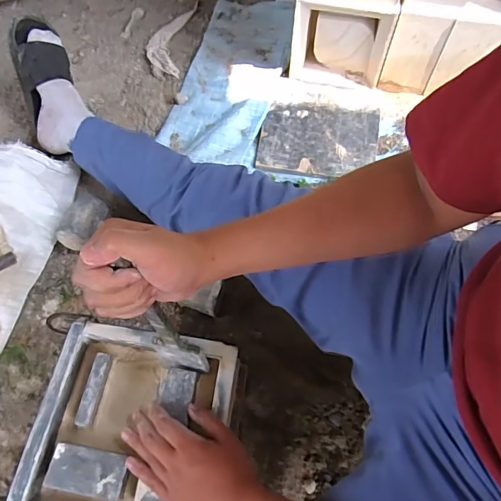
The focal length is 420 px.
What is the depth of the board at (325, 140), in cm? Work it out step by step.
Edge pixels: (259, 133), (377, 147)
Real span ~ 25.9 cm
Span in the image = sqrt((377 - 259)**2 + (147 - 133)**2) = 119 px
Depth = focal length * real span / span in the image = 420 * 25.9 / 119 = 91.4 cm
